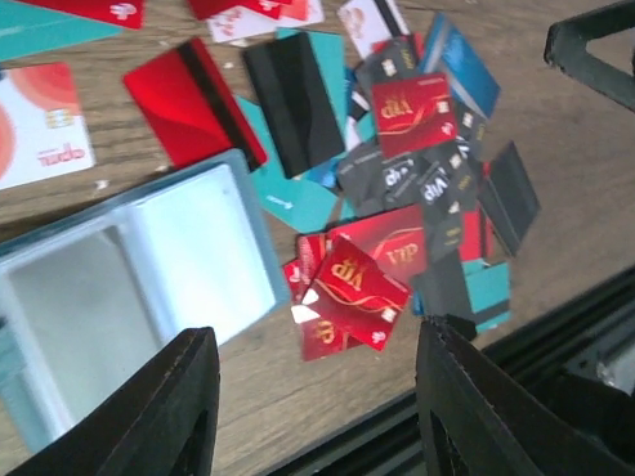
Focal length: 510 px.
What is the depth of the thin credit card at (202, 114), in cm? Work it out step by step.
Actual size ~ 5.1 cm
Edges: (159, 139), (233, 97)
Size in the image = sqrt((233 - 159)**2 + (139 - 97)**2) = 85 px
Distance = focal length * actual size / size in the image = 510 * 5.1 / 85 = 30.6 cm
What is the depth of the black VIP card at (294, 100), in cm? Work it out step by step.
Actual size ~ 8.5 cm
Edges: (273, 41), (317, 165)
Size in the image = sqrt((317 - 273)**2 + (165 - 41)**2) = 132 px
Distance = focal length * actual size / size in the image = 510 * 8.5 / 132 = 32.8 cm
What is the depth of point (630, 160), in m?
0.634
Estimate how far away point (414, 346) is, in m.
0.403
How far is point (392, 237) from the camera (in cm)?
37.5
